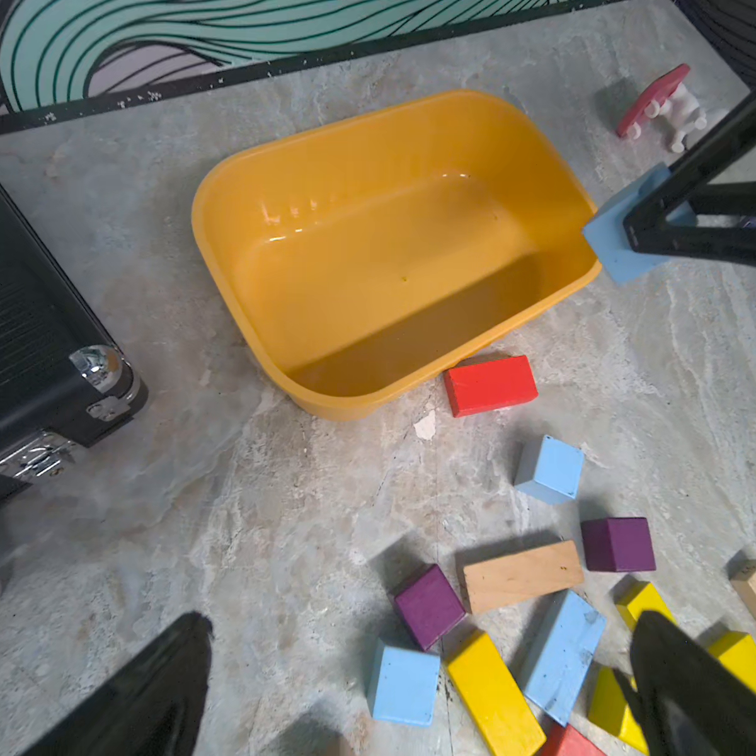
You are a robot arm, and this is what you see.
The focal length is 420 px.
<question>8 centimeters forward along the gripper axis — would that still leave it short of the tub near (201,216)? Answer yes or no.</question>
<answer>yes</answer>
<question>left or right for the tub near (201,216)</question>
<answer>Left for the tub near (201,216).</answer>
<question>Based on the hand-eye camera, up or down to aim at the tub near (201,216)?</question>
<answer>Nudge it up.</answer>
